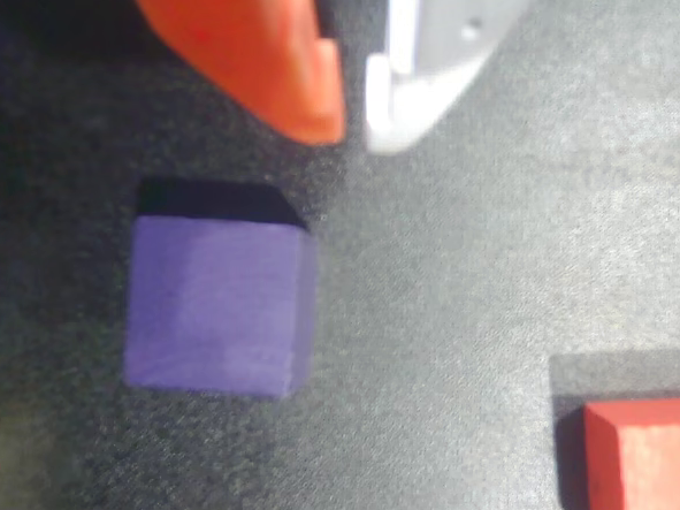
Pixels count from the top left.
<question>From where this photo was taken, how far away is the surface at column 648, row 93, in inches? Return JSON.</question>
<answer>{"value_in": 4.5}</answer>
<question>What is the distance between the camera and the surface at column 137, row 62, in inches? Return JSON.</question>
<answer>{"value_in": 4.8}</answer>
<question>How far back from the lens is the surface at column 529, row 97, in inches? Return JSON.</question>
<answer>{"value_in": 4.5}</answer>
<question>How much distance separates the camera from the surface at column 654, row 183, in inches? Return JSON.</question>
<answer>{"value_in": 4.4}</answer>
<question>What is the distance between the surface at column 503, row 192 and the surface at column 529, row 97, measured point to point, in inches? Return JSON.</question>
<answer>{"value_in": 0.6}</answer>
